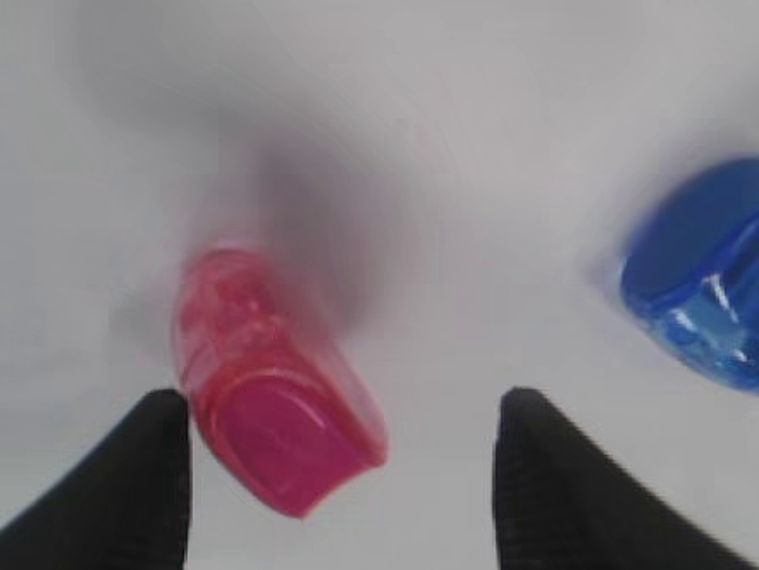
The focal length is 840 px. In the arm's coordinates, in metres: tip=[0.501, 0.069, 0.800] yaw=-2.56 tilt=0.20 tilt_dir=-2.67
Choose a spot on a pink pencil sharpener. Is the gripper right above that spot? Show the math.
Pink pencil sharpener: pixel (269, 408)
Spot straight below the gripper: (347, 451)
Error right in the image ≈ -0.011 m
Error up in the image ≈ 0.010 m
Image right, in the arm's axes = (cos(yaw), sin(yaw)) = (cos(-2.56), sin(-2.56)) = (-0.836, -0.549)
Image up, in the arm's axes = (-sin(yaw), cos(yaw)) = (0.549, -0.836)
Move = error right × image right + error up × image up = -0.011 × (-0.836, -0.549) + 0.010 × (0.549, -0.836) = (0.015, -0.002) m
Goal = tip + move = (0.501, 0.069) + (0.015, -0.002) = (0.516, 0.067) m
Distance to move = √(0.015² + (-0.002)²) = 0.015 m
Lined up (within 0.02 m)? 0.015 < 0.02, so yes
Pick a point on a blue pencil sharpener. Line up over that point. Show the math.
Blue pencil sharpener: pixel (752, 276)
Spot straight below the gripper: (347, 451)
Error right in the image ≈ 0.075 m
Error up in the image ≈ 0.013 m
Image right, in the arm's axes = (cos(yaw), sin(yaw)) = (cos(-2.56), sin(-2.56)) = (-0.836, -0.549)
Image up, in the arm's axes = (-sin(yaw), cos(yaw)) = (0.549, -0.836)
Move = error right × image right + error up × image up = 0.075 × (-0.836, -0.549) + 0.013 × (0.549, -0.836) = (-0.056, -0.052) m
Goal = tip + move = (0.501, 0.069) + (-0.056, -0.052) = (0.445, 0.017) m
Distance to move = √((-0.056)² + (-0.052)²) = 0.076 m
Lined up already (within 0.02 m)? 0.076 ≥ 0.02, so no
